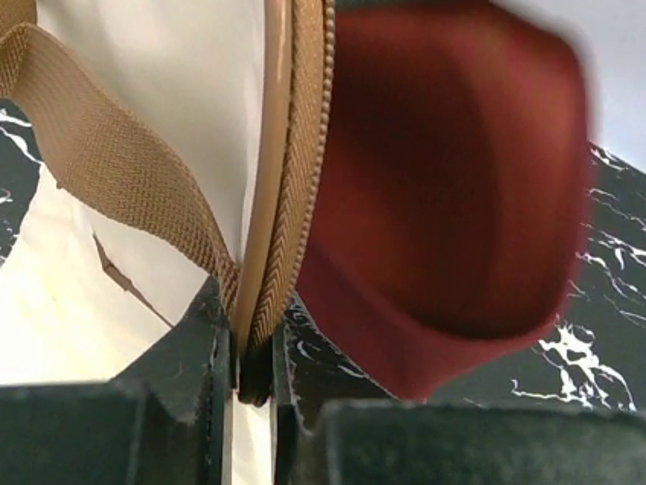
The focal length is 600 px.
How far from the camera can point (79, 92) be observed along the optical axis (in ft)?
0.428

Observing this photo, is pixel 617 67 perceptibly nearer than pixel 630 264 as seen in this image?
No

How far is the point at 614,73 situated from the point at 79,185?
629 millimetres

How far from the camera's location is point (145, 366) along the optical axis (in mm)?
90

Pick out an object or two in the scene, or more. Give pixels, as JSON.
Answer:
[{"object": "brown zipper band", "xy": [293, 124]}]

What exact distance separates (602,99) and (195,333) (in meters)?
0.654

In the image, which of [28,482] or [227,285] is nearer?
[28,482]

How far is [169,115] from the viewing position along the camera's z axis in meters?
0.122

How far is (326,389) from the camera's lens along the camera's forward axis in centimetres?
8.4

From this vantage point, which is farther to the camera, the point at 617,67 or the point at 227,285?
the point at 617,67

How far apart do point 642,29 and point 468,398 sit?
16.13 inches

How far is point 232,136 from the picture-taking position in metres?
0.108

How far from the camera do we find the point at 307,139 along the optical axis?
0.280ft

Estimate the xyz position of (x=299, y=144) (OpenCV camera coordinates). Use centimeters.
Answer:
(-0.3, -1.4, 8.5)

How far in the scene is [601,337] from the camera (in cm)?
49.1

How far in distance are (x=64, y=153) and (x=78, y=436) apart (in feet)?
0.390

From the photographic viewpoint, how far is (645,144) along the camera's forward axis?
662 mm

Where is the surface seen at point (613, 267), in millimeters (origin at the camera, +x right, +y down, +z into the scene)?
(249, 21, 538)
